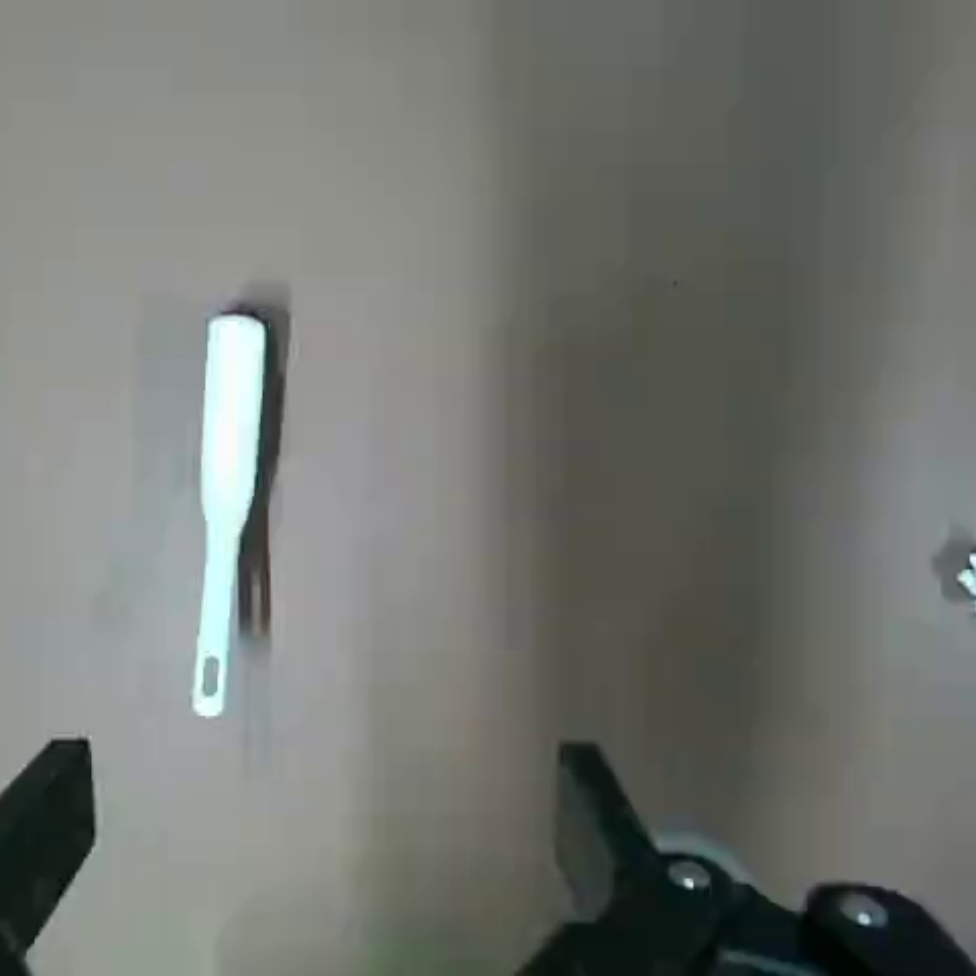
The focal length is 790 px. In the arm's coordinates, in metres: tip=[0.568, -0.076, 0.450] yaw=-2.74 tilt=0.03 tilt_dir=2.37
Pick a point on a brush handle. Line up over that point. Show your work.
Brush handle: at (220, 547)
Where the gripper would land: (364, 476)
Offset right in the image ≈ -0.106 m
Offset up in the image ≈ -0.048 m
Image right, in the arm's axes = (cos(yaw), sin(yaw)) = (cos(-2.74), sin(-2.74)) = (-0.920, -0.391)
Image up, in the arm's axes = (-sin(yaw), cos(yaw)) = (0.391, -0.920)
Move = offset right × image right + offset up × image up = -0.106 × (-0.920, -0.391) + (-0.048) × (0.391, -0.920) = (0.079, 0.086) m
New position = tip + move = (0.568, -0.076) + (0.079, 0.086) = (0.647, 0.010) m
Distance to move = √(0.079² + 0.086²) = 0.117 m
Lined up already (within 0.02 m)? 0.117 ≥ 0.02, so no
